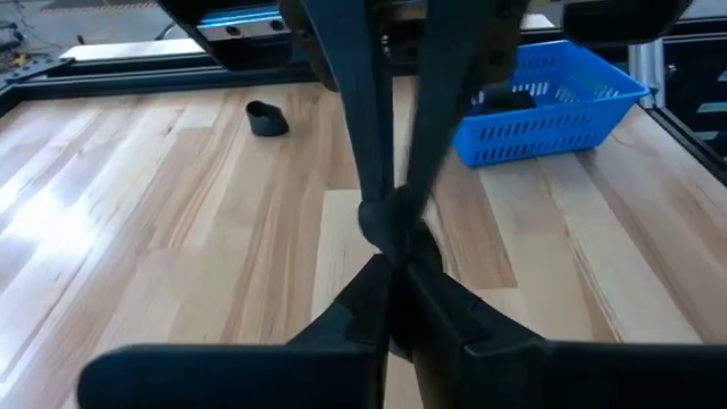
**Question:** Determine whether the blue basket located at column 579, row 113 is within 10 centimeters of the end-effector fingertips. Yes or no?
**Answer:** no

